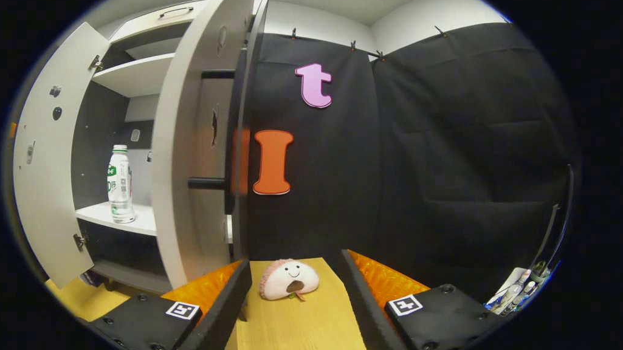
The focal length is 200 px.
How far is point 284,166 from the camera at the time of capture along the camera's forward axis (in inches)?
35.71

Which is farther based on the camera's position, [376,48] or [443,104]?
[376,48]

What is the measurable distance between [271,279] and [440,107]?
1.147 meters

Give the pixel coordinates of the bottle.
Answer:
(120,186)

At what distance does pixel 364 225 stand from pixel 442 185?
1.637 ft

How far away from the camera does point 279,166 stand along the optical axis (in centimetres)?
88.9

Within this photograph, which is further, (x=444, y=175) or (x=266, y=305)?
(x=444, y=175)

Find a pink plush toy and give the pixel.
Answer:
(288, 280)

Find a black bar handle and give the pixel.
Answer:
(207, 182)

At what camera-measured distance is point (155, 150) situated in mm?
92

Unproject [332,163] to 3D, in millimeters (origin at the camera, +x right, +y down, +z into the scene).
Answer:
(106, -65, 985)

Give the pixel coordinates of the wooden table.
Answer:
(295, 341)

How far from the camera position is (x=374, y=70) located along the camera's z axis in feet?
3.719

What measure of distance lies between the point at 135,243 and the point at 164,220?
838mm

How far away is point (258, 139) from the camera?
0.852 meters

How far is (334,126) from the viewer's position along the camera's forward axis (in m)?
0.992

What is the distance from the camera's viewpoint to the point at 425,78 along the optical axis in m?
0.821

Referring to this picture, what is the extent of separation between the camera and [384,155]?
1.074m

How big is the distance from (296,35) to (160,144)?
1.397 metres

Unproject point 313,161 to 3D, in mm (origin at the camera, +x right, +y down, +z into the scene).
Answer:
(13, -76, 954)
